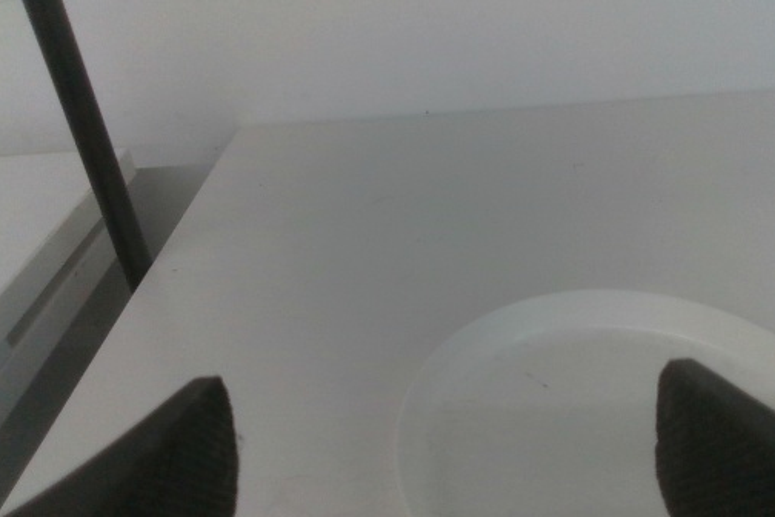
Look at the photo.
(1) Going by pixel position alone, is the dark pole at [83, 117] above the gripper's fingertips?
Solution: yes
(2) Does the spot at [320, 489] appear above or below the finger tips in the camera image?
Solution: below
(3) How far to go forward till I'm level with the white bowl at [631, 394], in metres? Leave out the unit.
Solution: 0.168
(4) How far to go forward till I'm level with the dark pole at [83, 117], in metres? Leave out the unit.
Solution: 0.289
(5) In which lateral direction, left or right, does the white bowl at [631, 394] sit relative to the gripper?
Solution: right
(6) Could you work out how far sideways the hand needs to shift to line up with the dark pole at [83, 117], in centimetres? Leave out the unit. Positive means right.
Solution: -19.6
